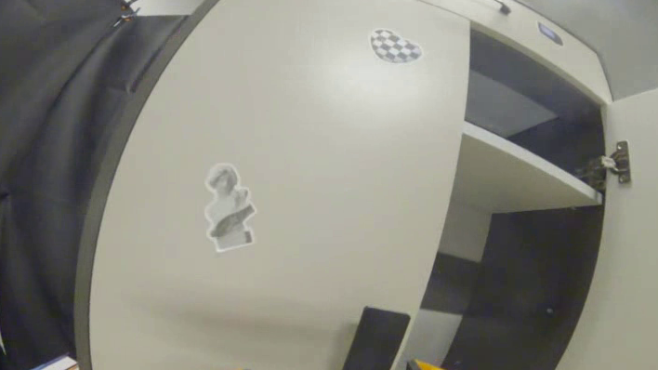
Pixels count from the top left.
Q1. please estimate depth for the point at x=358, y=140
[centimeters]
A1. It's 21.1 centimeters away.

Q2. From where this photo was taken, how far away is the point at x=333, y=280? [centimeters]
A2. 19.1 centimeters from the camera.

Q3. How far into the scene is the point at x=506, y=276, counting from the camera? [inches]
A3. Approximately 16.7 inches.

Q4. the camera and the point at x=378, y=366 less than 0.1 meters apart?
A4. nope

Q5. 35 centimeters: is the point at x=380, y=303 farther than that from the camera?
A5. nope

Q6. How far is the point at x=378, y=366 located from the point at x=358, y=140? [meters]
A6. Around 0.174 meters.

